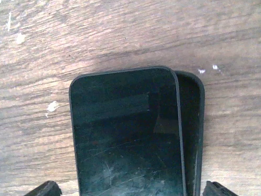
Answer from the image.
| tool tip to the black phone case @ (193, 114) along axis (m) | 0.05 |
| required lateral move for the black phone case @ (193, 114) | right |
